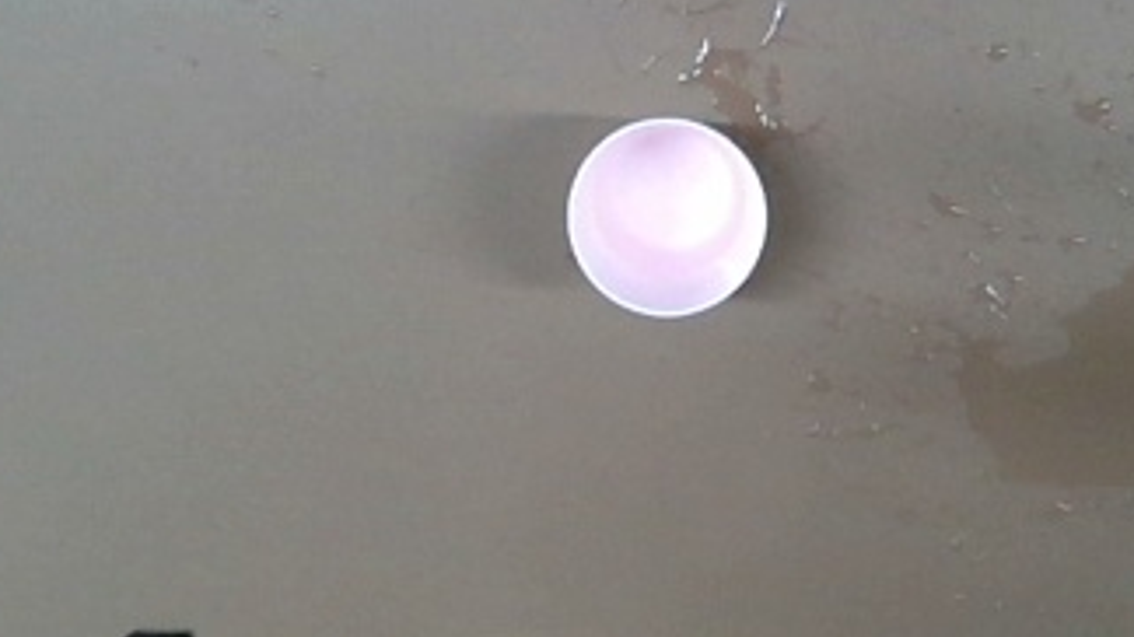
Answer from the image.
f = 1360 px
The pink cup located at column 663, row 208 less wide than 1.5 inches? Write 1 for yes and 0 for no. 0
